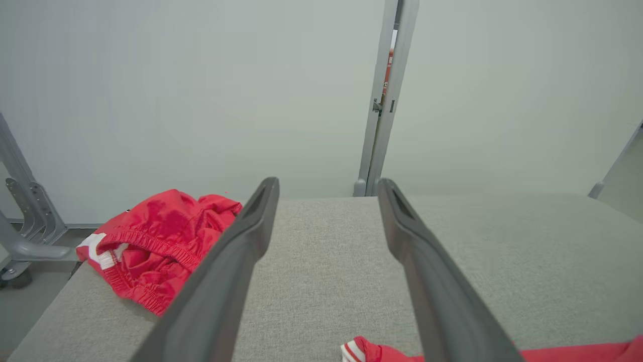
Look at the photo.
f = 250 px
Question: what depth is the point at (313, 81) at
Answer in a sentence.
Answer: Seen from the camera, the point at (313, 81) lies at a depth of 0.65 m.

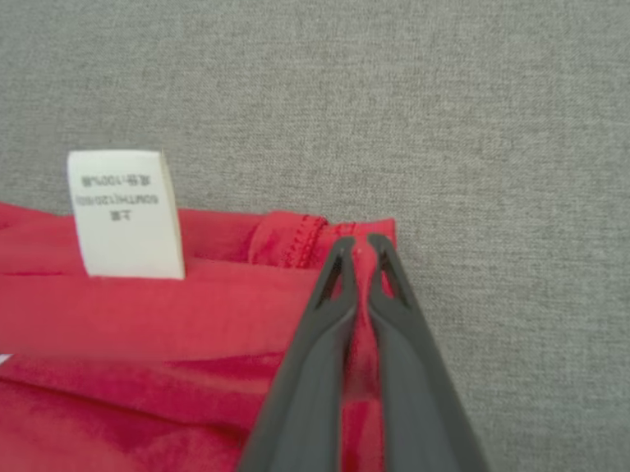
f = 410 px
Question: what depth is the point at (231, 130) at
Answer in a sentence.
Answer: Seen from the camera, the point at (231, 130) lies at a depth of 0.16 m.

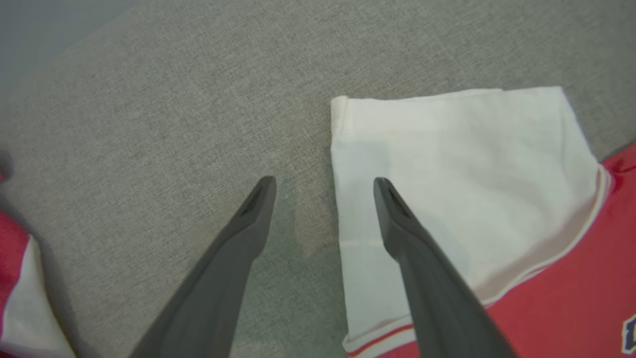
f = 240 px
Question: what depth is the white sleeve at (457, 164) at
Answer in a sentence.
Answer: Seen from the camera, the white sleeve at (457, 164) lies at a depth of 0.13 m.

